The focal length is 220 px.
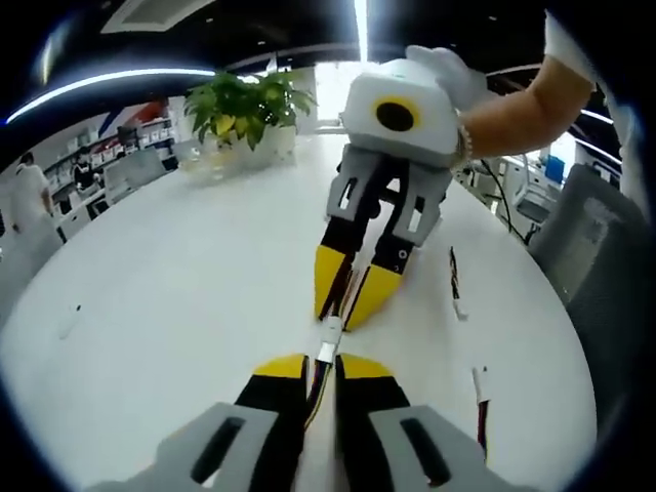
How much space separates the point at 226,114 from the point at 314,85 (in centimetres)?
487.8

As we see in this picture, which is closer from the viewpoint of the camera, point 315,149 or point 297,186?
point 297,186

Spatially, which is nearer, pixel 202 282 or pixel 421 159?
pixel 421 159

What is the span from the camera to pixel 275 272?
0.198 metres

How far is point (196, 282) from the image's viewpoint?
18.5 cm

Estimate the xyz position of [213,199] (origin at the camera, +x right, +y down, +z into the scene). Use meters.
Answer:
(-0.226, -0.110, 0.384)

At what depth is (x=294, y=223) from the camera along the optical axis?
27.5 centimetres

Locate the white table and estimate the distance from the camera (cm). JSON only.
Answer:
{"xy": [154, 308], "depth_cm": 15.4}

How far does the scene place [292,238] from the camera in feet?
0.807

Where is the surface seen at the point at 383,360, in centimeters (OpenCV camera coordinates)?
(3.7, 6.7, 12.2)

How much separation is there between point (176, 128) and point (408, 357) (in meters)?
6.365

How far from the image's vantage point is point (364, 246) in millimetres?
228

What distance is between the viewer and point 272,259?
0.213 metres

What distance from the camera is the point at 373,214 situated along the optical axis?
179 mm

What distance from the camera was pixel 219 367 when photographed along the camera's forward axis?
11.7cm

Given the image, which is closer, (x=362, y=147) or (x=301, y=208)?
(x=362, y=147)

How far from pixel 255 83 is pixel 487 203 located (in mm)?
3239

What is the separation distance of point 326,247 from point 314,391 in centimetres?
9.2
